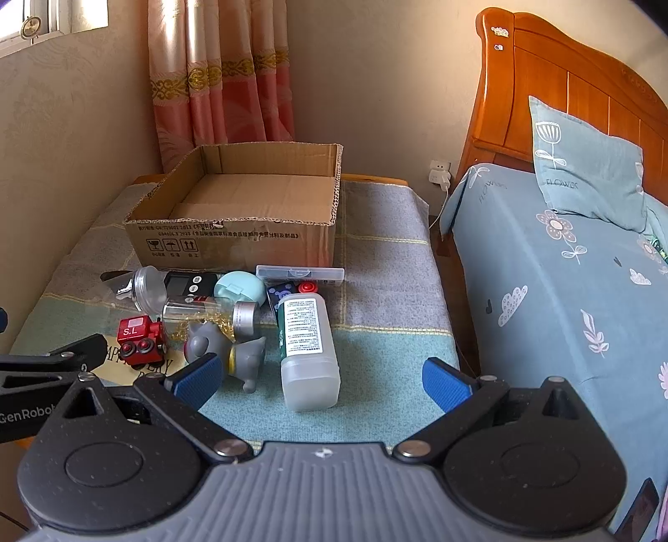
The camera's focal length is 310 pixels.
What's the depth of the bed at pixel x=564, y=271 in this frame?
57.4 centimetres

How much distance lies between the mint case at pixel x=240, y=288 and the red toy train at pixel x=140, y=336, point to point?
11.9 centimetres

Which one is more distant from the lens: the red toy train at pixel x=140, y=336 or the open cardboard box at pixel x=234, y=242?
the open cardboard box

